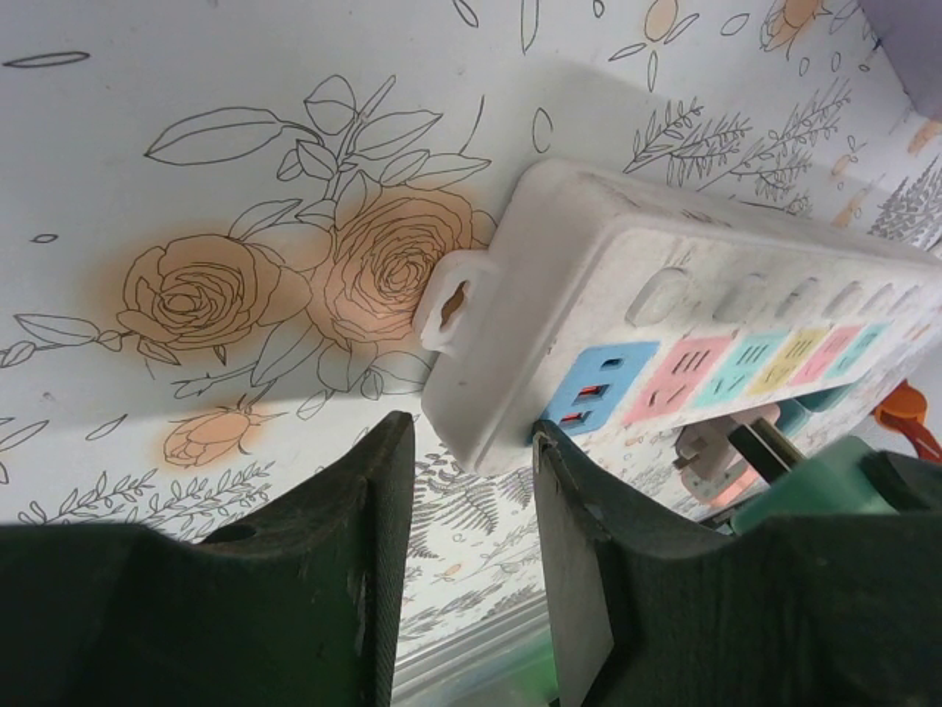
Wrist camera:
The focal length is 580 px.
Prompt: Work out how far the gripper fingertips are from the plug at column 824, row 494.
Response: 8.3 cm.

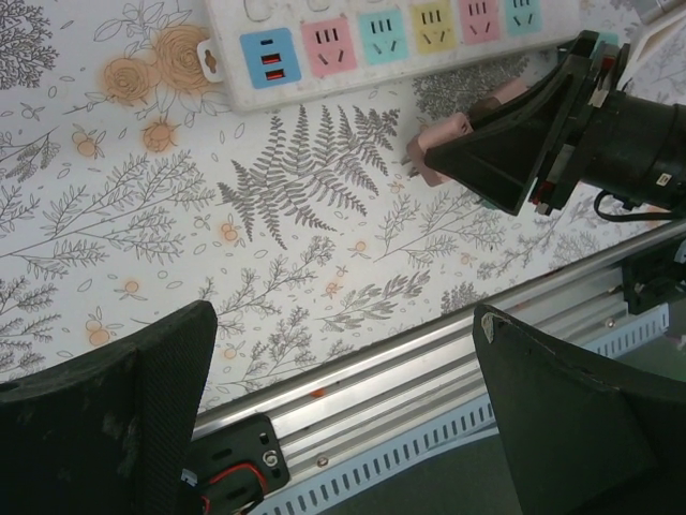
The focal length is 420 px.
Prompt: Work out how far the gripper fingertips are from the metal rail at column 429, row 365.
Response: 27.8 cm.

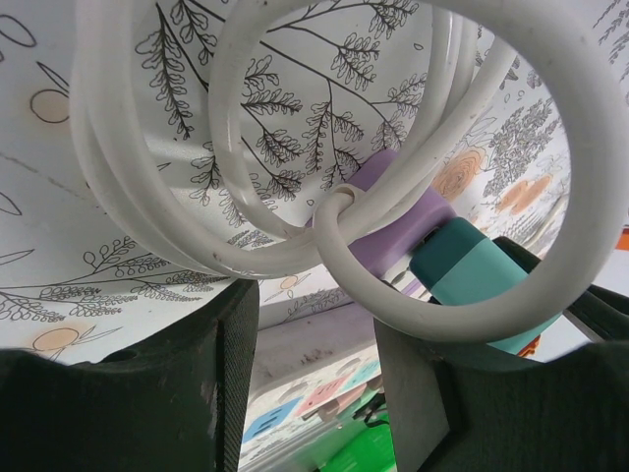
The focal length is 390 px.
Prompt: Work out how far the gripper fingertips are from the teal plug at column 472, row 270.
Response: 5.7 cm.

